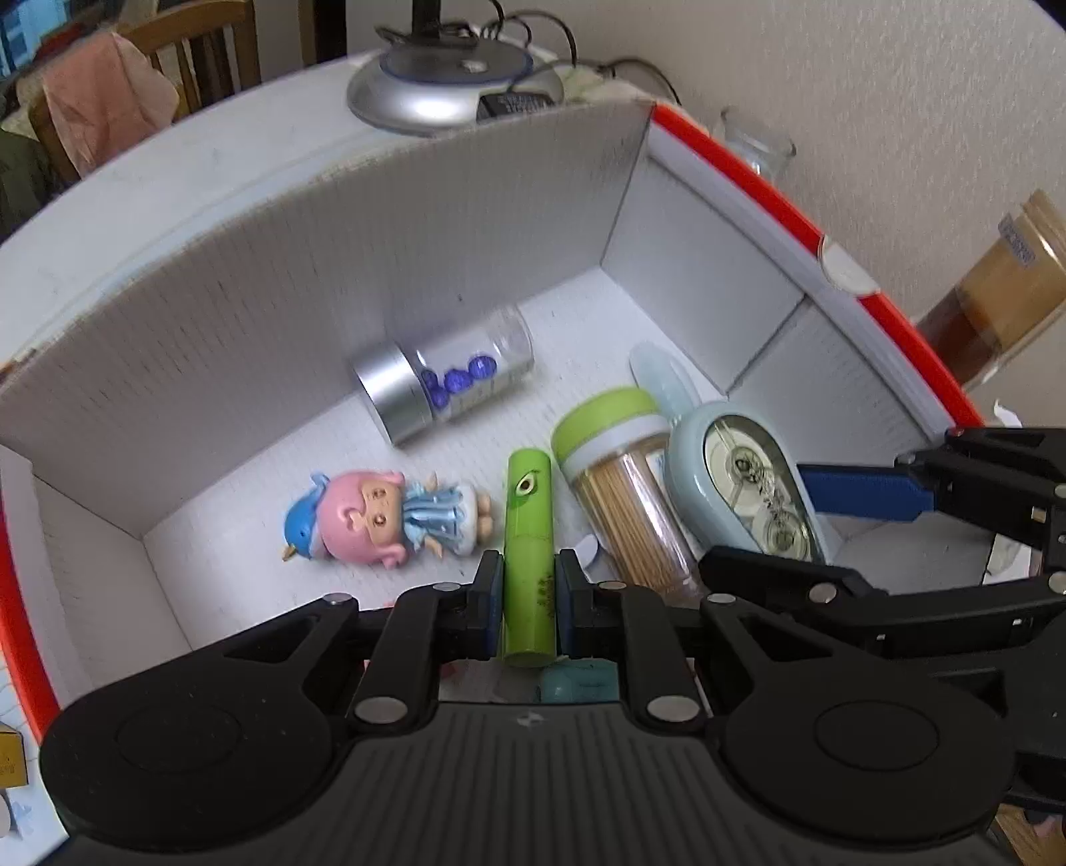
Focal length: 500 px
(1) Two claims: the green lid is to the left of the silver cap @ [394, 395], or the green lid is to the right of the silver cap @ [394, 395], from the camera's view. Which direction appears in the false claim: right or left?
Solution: Left
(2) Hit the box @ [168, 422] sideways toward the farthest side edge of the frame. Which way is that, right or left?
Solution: Right
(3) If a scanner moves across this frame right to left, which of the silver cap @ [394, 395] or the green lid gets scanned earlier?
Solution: The green lid
